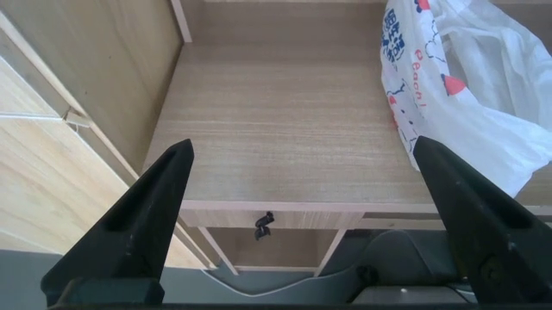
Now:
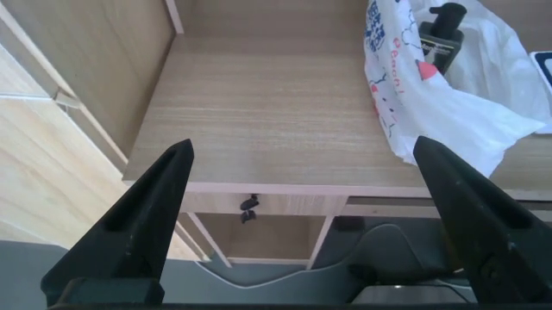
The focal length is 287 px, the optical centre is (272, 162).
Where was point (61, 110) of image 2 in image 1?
[71, 129]
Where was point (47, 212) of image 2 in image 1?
[52, 225]
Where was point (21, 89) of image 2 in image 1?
[30, 110]
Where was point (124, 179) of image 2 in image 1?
hidden
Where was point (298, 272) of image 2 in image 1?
[306, 279]
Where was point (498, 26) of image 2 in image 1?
[522, 34]
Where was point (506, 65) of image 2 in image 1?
[532, 75]
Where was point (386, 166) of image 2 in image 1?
[407, 182]
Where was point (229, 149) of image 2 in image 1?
[244, 165]
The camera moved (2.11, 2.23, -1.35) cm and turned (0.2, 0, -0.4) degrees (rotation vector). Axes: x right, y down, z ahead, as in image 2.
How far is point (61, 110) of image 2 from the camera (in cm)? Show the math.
Same point in image 1: (71, 129)
Lens distortion: small
With the camera's turn undone = (71, 129) rotated by (-0.2, 0, 0.4) degrees = (71, 129)
Parallax in y = 129 - 110 = 19 px
Pixels from centre = 129 - 162 = -33 px
Depth = (focal length × move down - pixels from centre × move ahead) / parallax = (287 × 2.23 - (-33) × (-1.35)) / 19 = (640.01 - 44.55) / 19 = 595.46 / 19 = 31.3 cm
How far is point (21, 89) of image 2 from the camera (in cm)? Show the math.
Same point in image 1: (30, 110)
Lens distortion: small
With the camera's turn undone = (30, 110) rotated by (-0.2, 0, 0.4) degrees = (31, 109)
Parallax in y = 109 - 89 = 20 px
Pixels from centre = 109 - 162 = -53 px
Depth = (focal length × move down - pixels from centre × move ahead) / parallax = (287 × 2.23 - (-53) × (-1.35)) / 20 = (640.01 - 71.55) / 20 = 568.46 / 20 = 28.4 cm
